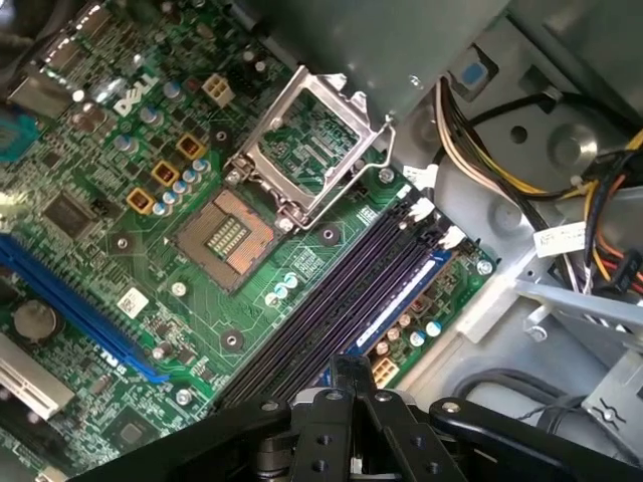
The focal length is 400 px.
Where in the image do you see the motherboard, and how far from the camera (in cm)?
(151,200), 19.6 cm

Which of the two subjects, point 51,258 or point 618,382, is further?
point 51,258

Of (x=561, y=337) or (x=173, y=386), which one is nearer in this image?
(x=173, y=386)

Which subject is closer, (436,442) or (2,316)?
(436,442)

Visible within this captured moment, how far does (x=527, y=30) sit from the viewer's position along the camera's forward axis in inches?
8.53

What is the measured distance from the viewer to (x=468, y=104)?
22.0 centimetres

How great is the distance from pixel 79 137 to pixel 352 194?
0.468ft

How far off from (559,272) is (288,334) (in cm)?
15.2

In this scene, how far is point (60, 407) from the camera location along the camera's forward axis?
0.20 meters

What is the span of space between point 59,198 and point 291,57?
0.14 meters

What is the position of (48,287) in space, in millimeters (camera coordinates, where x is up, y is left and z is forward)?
(-21, 134, 192)

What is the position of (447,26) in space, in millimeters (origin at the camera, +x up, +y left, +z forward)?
(59, -34, 106)

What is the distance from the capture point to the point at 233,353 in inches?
8.20

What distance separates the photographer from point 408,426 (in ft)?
0.32

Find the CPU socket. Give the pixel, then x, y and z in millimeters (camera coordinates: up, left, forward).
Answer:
(226, 236), at (5, 49, 205)

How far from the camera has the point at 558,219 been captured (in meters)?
0.22

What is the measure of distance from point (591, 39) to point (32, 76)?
0.26 m

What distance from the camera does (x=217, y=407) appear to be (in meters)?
0.20

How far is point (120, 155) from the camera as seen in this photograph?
202 mm

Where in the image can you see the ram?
(398, 301)
